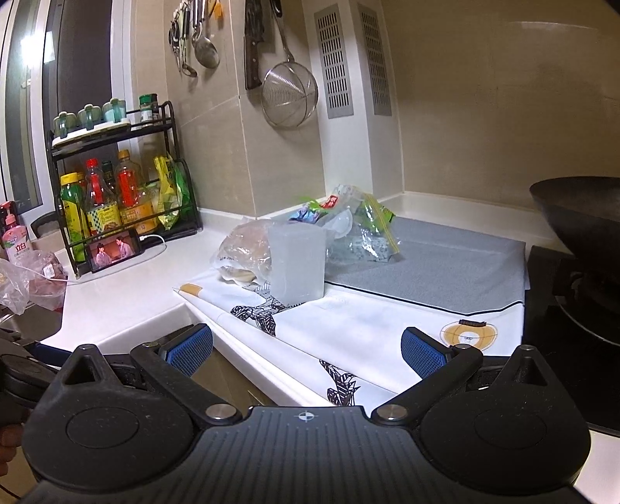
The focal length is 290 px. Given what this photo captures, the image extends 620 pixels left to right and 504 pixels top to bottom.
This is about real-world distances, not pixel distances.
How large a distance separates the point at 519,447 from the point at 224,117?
705 mm

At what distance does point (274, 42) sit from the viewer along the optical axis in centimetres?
53.2

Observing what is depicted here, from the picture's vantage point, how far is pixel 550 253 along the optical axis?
418mm

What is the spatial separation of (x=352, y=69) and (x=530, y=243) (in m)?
0.56

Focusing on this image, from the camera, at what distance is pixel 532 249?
1.453ft

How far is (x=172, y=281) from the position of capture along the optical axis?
0.52m

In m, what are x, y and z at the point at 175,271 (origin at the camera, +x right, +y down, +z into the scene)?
(-0.277, 0.026, 0.567)

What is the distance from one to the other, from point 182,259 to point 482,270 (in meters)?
0.61

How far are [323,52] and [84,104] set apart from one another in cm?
83.4

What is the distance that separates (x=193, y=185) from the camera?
32.99 inches

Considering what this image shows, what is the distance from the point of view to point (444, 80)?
1.781ft

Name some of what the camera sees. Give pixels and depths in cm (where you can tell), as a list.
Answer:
- bottle rack (116, 202): 68.2 cm
- black wok (581, 217)
- frosted plastic cup (297, 264): 37.8 cm
- white patterned mat (349, 322): 32.6 cm
- grey mat (446, 268): 42.4 cm

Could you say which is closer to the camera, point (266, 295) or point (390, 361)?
point (390, 361)

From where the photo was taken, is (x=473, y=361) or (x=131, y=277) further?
(x=131, y=277)

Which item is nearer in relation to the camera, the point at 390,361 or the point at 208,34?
the point at 390,361

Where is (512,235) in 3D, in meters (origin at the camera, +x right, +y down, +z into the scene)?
(0.468, -0.052, 0.539)

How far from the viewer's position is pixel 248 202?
640 mm

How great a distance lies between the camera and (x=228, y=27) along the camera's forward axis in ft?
1.55
